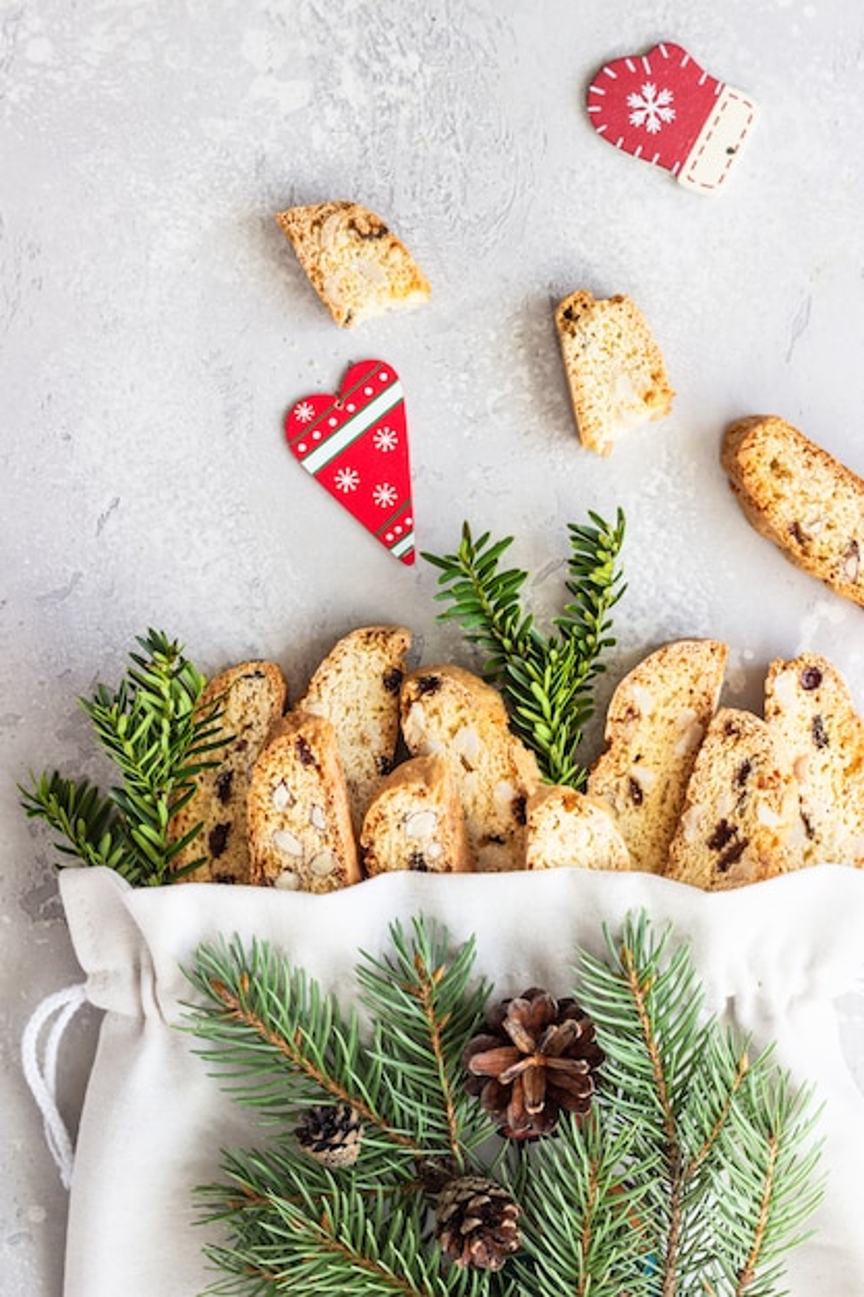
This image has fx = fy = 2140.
I'd like the distance from the camera to the evergreen sprig located at (535, 653). Tell me briefly. Answer: Close to 67.2 centimeters.
I'd like the distance from the camera to the spot at (320, 328). Tell me briefly. Answer: Close to 68.9 centimeters.
I'd like the distance from the camera to the drawstring cord. Tell me briefly. Answer: Close to 69.6 centimeters.
